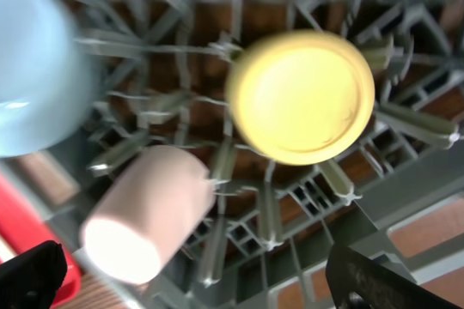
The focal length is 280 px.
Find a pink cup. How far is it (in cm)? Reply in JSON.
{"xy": [155, 205], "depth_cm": 17.7}
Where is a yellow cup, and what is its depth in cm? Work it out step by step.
Location: (300, 82)
Endpoints: (282, 34), (323, 160)
Size in the image = √((323 - 282)² + (160 - 34)²) = 133 px
Real size ≈ 5.7 cm
Depth = focal length · real size / size in the image = 280 · 5.7 / 133 = 12.0 cm
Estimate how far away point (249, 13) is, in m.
0.210
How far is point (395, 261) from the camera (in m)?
0.163
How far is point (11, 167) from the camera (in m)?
0.188
